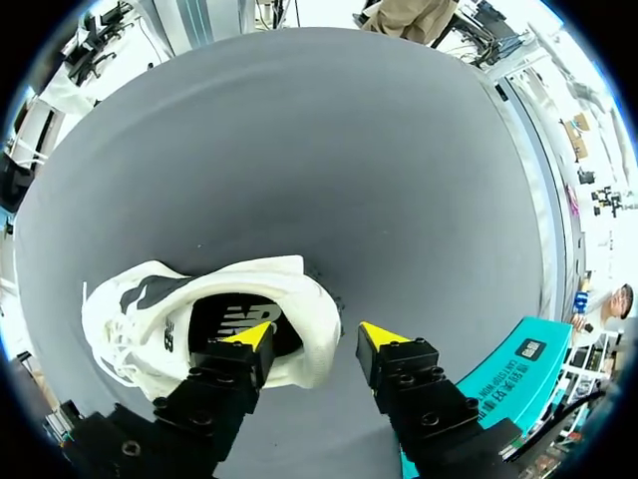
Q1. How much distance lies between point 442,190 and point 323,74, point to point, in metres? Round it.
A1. The segment joining point 442,190 and point 323,74 has a length of 0.22 m.

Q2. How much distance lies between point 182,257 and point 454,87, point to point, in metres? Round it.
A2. The segment joining point 182,257 and point 454,87 has a length of 0.53 m.

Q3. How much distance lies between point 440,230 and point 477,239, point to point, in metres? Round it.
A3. The segment joining point 440,230 and point 477,239 has a length of 0.08 m.

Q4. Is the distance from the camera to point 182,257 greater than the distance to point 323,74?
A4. No

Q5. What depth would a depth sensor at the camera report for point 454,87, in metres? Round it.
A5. Point 454,87 sits 0.26 m from the camera.

